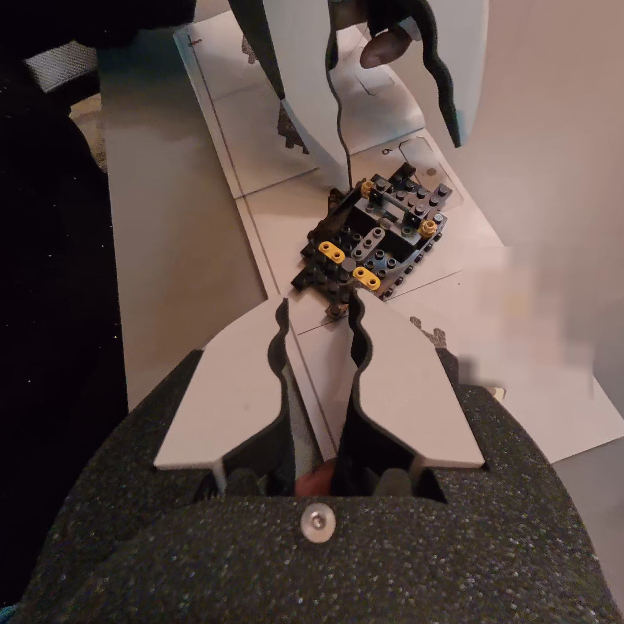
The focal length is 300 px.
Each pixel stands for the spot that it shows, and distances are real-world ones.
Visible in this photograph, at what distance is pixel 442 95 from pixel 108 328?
231mm

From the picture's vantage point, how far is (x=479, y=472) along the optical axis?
0.059m

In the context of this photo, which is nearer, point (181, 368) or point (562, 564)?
point (562, 564)

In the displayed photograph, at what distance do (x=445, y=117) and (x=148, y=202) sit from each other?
185 mm

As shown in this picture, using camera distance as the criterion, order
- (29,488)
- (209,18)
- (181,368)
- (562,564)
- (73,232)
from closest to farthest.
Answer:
(562,564), (181,368), (29,488), (73,232), (209,18)

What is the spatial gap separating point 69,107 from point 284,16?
1.131ft

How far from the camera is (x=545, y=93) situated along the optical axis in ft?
0.603

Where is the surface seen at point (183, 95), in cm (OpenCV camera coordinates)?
(-9.5, -16.1, 22.9)

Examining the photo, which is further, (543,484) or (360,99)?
(360,99)

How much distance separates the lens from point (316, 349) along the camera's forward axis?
15.2 cm

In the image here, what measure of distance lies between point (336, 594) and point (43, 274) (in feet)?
0.760

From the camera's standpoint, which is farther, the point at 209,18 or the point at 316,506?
the point at 209,18

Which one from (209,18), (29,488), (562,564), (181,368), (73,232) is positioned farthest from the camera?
(209,18)

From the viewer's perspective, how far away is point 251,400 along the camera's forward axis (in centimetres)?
7.7

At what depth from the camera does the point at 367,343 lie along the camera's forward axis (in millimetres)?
95

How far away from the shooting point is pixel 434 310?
150 millimetres

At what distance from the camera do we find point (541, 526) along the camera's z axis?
50 millimetres

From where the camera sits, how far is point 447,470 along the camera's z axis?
0.195ft

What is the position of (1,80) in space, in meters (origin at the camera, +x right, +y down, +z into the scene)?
(-0.196, -0.146, 0.200)

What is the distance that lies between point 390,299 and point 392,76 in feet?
0.541

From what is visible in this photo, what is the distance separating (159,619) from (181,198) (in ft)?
0.676

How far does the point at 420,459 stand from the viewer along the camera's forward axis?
0.061 m

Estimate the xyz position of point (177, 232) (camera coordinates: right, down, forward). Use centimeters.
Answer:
(-8.4, -4.9, 19.0)
